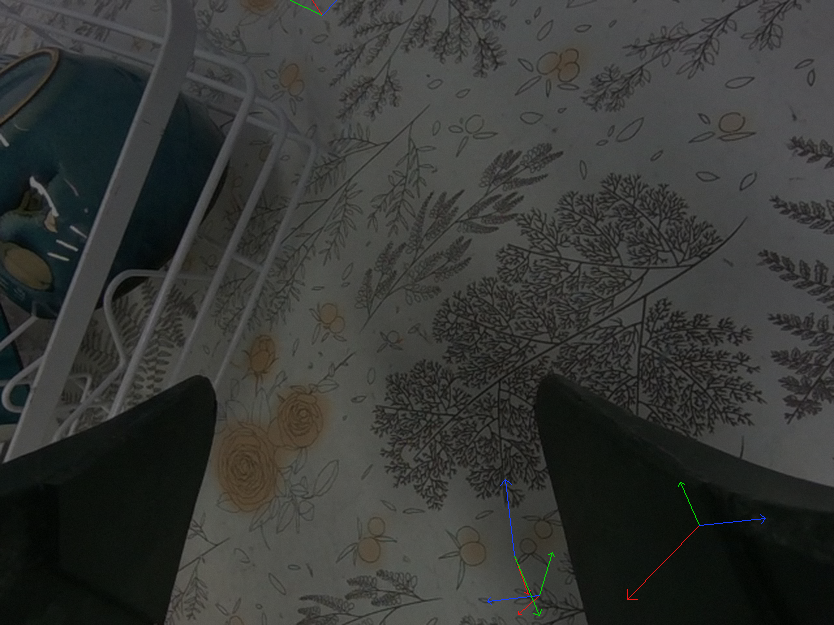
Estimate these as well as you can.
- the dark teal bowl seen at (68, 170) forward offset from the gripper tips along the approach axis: 9 centimeters
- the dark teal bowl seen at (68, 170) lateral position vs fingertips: Left 11 centimeters
